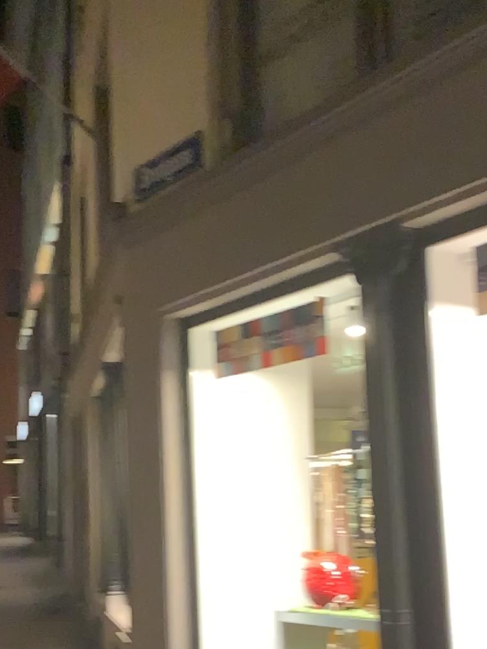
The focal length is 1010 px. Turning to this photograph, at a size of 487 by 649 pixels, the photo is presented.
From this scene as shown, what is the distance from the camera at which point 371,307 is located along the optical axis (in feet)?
15.2

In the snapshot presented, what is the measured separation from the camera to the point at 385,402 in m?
4.51

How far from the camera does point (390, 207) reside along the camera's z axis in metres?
4.46

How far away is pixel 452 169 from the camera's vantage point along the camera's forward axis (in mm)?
4141

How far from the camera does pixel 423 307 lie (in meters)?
4.41

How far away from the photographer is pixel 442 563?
4233 mm

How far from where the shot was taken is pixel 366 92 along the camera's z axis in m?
4.59

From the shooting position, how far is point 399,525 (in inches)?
172
